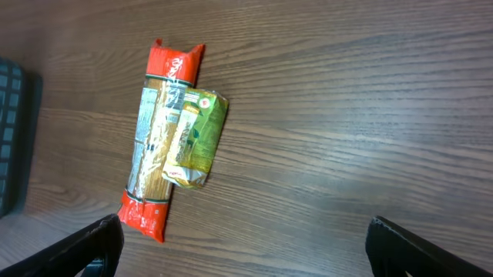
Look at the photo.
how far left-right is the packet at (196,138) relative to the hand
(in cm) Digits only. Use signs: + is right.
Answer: -7
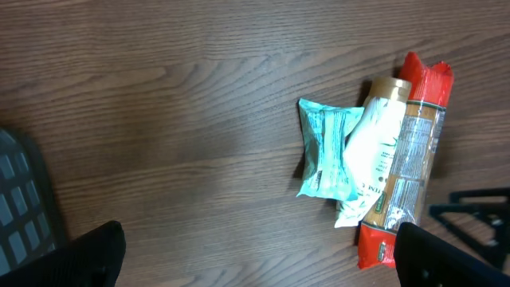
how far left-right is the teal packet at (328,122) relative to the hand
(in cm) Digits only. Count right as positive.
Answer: +9
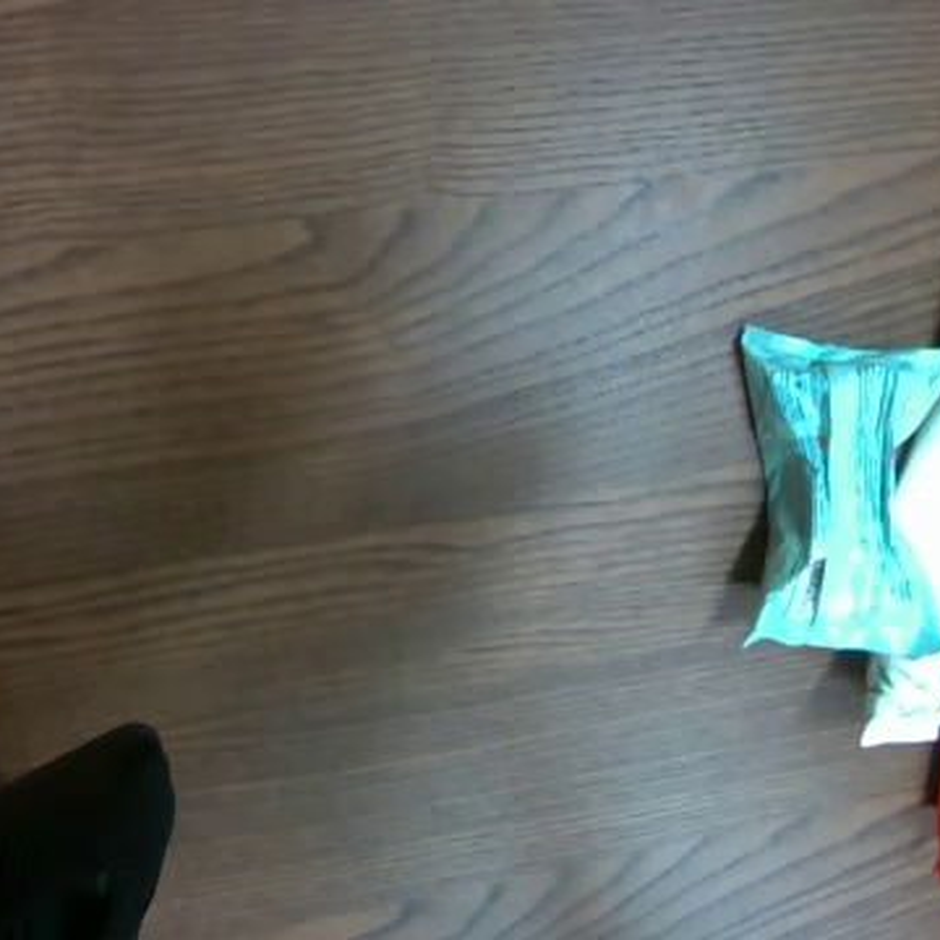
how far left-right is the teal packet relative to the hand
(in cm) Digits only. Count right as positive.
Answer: +9
